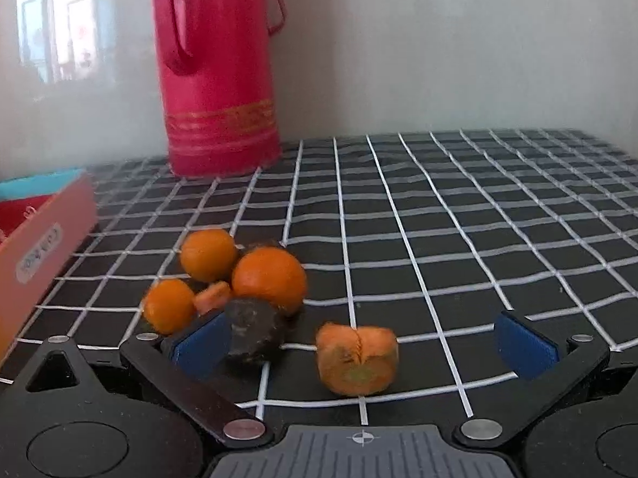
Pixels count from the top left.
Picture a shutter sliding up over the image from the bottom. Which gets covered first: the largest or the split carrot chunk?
the split carrot chunk

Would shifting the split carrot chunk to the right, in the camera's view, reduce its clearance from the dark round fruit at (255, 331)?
no

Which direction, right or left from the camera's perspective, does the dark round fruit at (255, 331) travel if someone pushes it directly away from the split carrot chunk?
left

